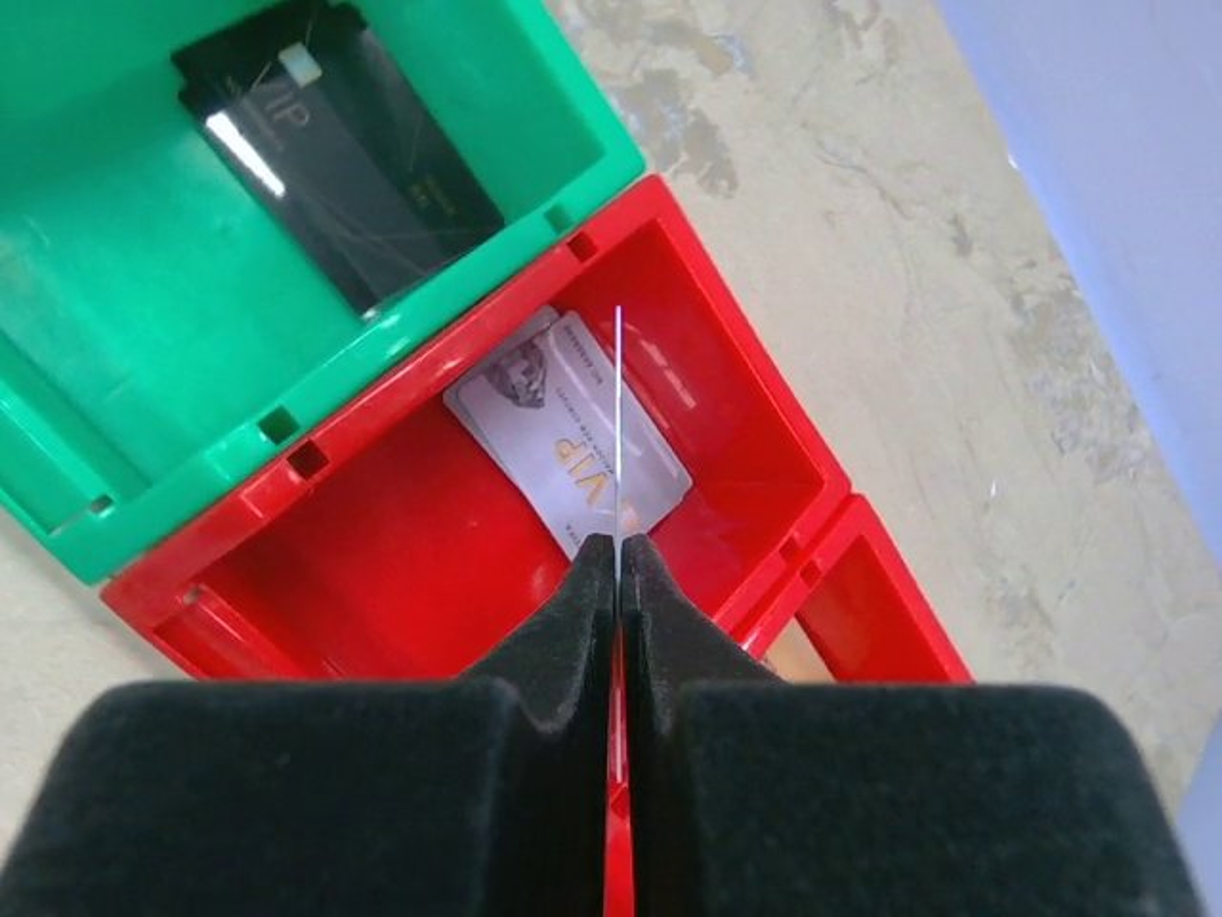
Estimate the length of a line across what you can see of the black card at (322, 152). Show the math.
Physical span ~ 6.2 cm
Edge pixels: (261, 196), (412, 89)
Span in pixels = sqrt((412 - 261)**2 + (196 - 89)**2) = 185 px
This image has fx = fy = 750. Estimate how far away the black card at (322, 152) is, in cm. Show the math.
Distance = focal length * physical span / span in pixels = 750 * 6.2 / 185 = 25.1 cm
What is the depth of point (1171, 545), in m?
0.49
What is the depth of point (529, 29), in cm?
19.5
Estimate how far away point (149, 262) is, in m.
0.22
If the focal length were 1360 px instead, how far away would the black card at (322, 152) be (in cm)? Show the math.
Distance = focal length * physical span / span in pixels = 1360 * 6.2 / 185 = 45.6 cm
